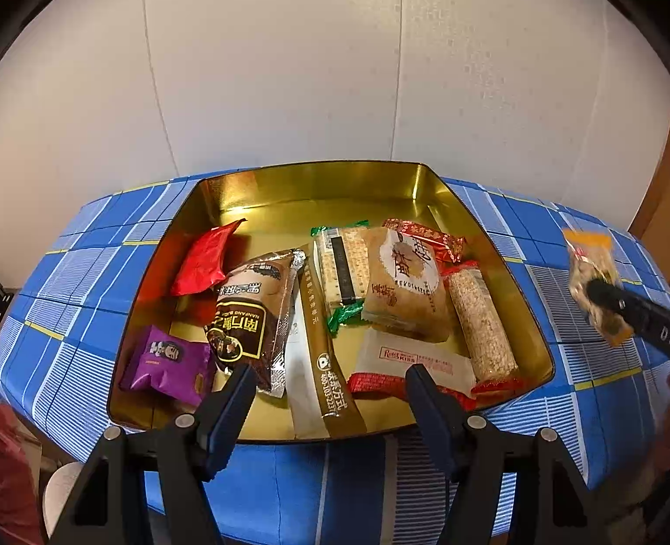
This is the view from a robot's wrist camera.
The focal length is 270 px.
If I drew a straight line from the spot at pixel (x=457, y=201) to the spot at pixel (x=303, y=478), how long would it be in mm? 268 mm.
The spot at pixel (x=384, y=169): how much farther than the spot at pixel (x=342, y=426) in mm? 168 mm.
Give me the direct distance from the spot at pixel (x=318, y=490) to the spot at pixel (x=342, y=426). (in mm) 43 mm.
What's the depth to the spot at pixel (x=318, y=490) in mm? 115 mm.
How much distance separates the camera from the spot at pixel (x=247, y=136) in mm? 386 mm.
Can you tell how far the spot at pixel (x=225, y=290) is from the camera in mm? 189 mm.
